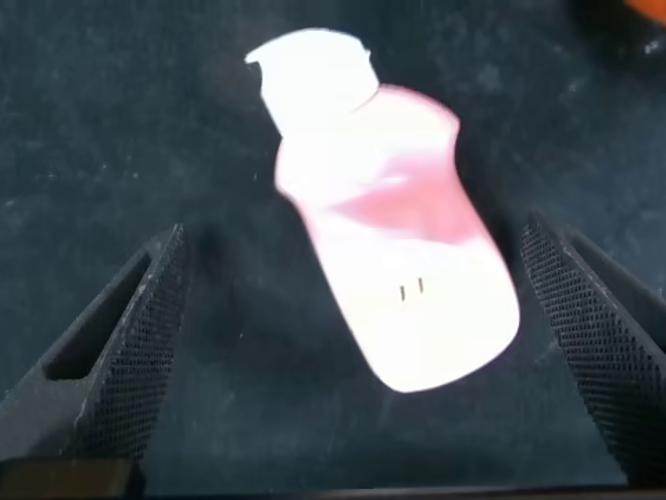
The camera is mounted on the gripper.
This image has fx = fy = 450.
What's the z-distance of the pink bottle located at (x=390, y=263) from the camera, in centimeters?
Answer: ~12.6 cm
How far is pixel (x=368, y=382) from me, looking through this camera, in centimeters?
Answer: ~18.4 cm
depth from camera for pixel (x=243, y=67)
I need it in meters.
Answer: ~0.123 m
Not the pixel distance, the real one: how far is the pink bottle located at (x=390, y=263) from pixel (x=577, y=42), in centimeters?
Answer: ~8.8 cm
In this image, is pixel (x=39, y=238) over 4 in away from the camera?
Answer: yep
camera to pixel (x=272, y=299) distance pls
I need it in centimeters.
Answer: ~15.9 cm
